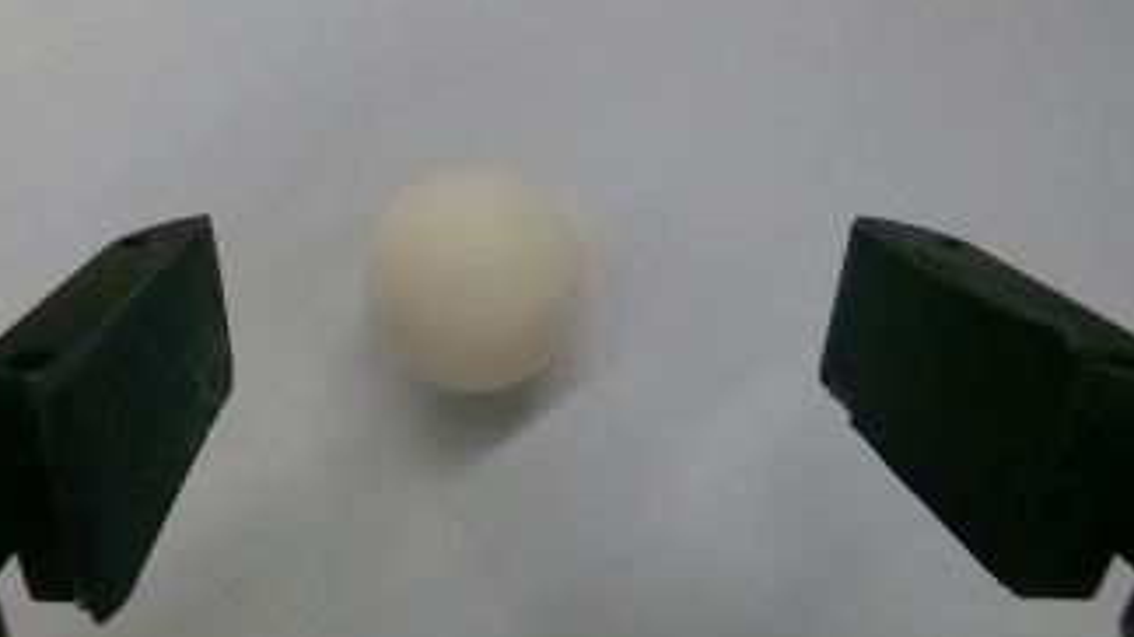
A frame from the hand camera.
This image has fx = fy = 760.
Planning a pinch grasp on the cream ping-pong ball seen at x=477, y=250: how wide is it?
About 3.8 centimetres across.
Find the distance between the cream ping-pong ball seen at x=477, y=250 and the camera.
Estimated at 12.2 centimetres.
